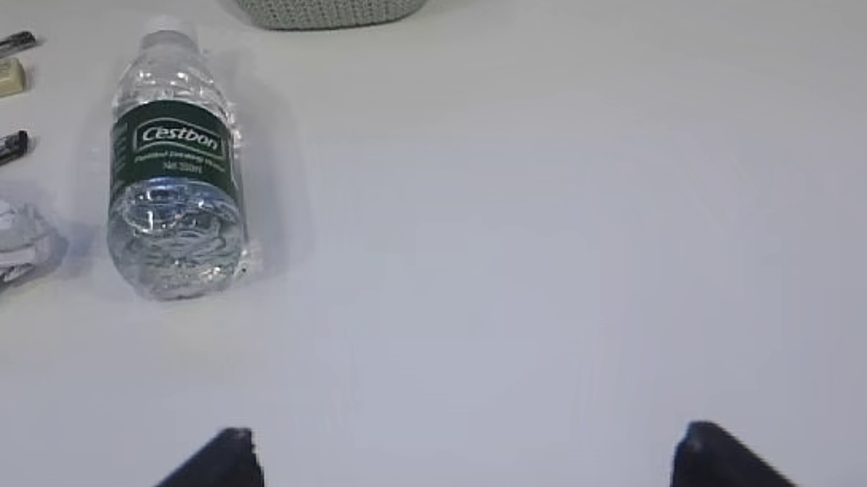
1. For my lab report, what is the width of the bottle? [millimetres]
66
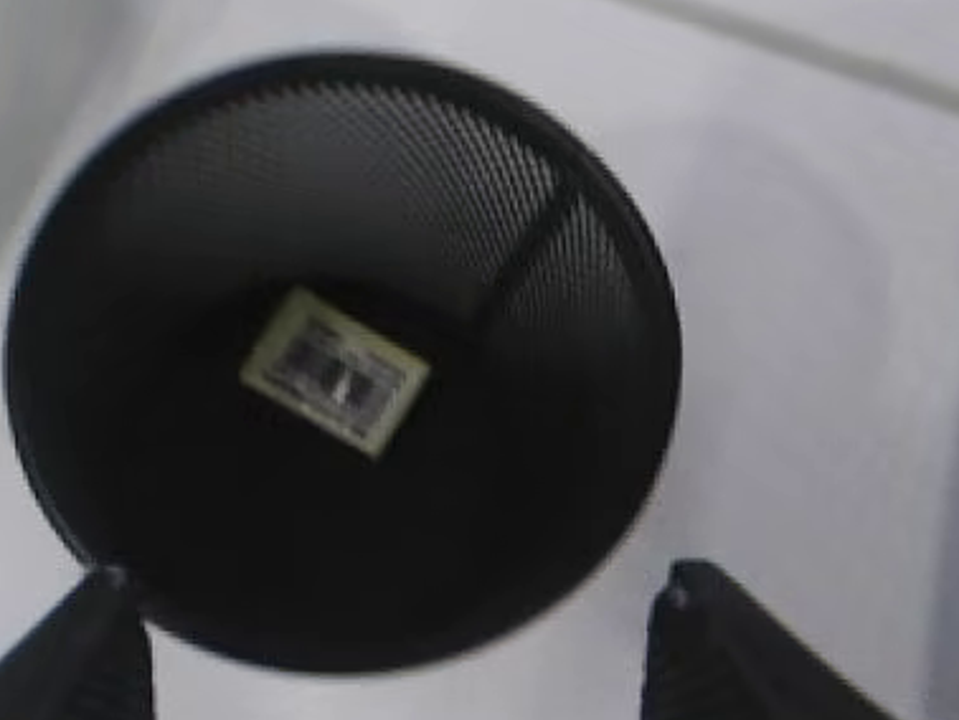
2. For my lab report, what is the width of the pen holder? [millimetres]
81
